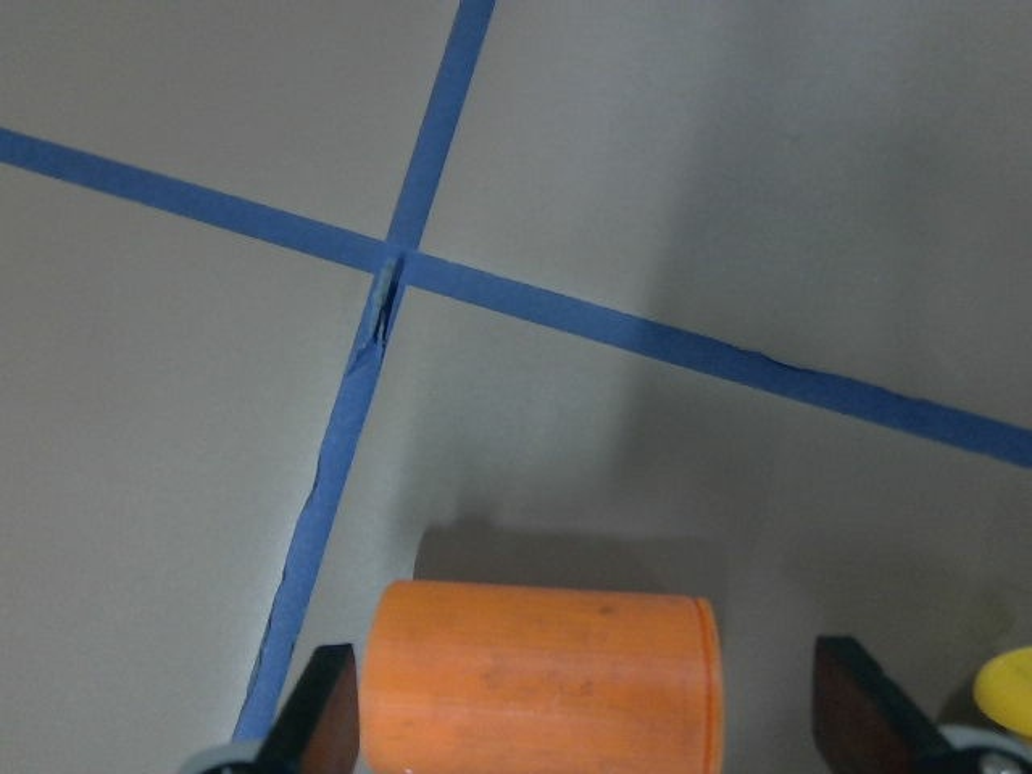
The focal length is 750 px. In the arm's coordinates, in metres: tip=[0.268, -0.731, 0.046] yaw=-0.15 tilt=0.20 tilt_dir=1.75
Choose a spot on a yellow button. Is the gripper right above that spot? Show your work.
Yellow button: at (1005, 678)
Spot straight below the gripper: (578, 647)
Offset right in the image ~ 0.100 m
Offset up in the image ~ -0.011 m
Image right, in the arm's axes = (cos(yaw), sin(yaw)) = (cos(-0.15), sin(-0.15)) = (0.989, -0.149)
Image up, in the arm's axes = (-sin(yaw), cos(yaw)) = (0.149, 0.989)
Move = offset right * image right + offset up * image up = 0.100 * (0.989, -0.149) + (-0.011) * (0.149, 0.989) = (0.097, -0.026) m
Target = tip + move = (0.268, -0.731) + (0.097, -0.026) = (0.365, -0.757) m
Length of the move = sqrt(0.097**2 + (-0.026)**2) = 0.100 m
Lined up (within 0.02 m)? 0.100 >= 0.02, so no
